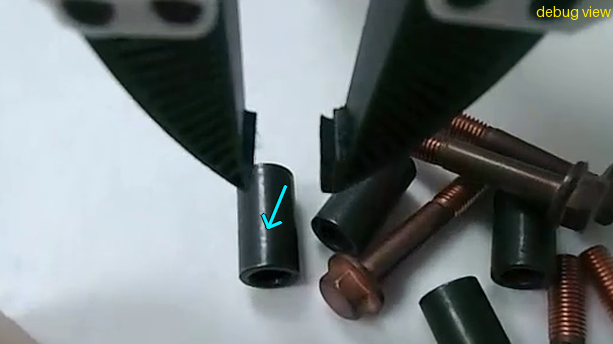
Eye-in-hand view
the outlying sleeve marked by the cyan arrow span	3.7 cm.
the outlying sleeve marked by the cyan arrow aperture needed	1.7 cm.
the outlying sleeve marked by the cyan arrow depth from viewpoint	14.4 cm.
